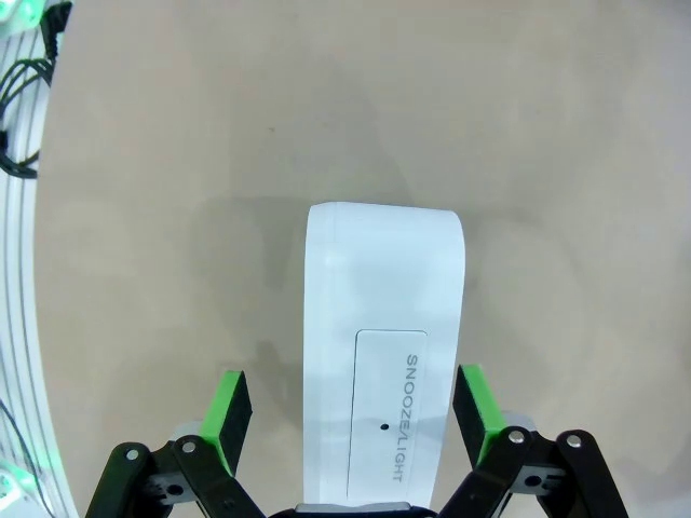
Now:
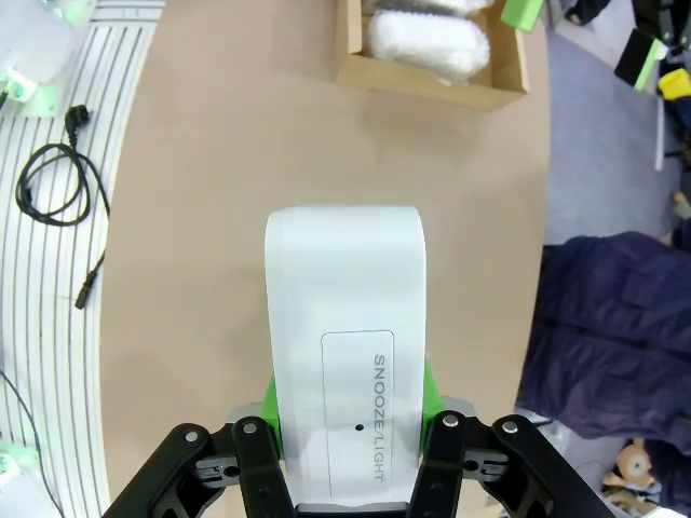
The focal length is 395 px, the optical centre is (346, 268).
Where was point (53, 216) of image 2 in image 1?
[30, 165]
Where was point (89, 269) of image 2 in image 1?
hidden
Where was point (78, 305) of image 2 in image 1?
hidden
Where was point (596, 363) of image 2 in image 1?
out of view
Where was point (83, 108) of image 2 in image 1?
[67, 4]
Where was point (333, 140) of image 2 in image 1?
out of view
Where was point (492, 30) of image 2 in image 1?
out of view
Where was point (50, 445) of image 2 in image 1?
[51, 468]
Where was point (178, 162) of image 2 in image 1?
[159, 22]
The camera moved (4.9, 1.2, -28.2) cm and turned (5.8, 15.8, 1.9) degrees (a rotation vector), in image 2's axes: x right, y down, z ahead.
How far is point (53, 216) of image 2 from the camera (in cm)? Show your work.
Same point in image 1: (30, 165)
Lens distortion: too large to triangulate
Estimated depth ≈ 50.2 cm
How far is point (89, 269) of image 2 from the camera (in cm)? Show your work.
Same point in image 1: hidden, so can't triangulate
Estimated depth ≈ 52.2 cm
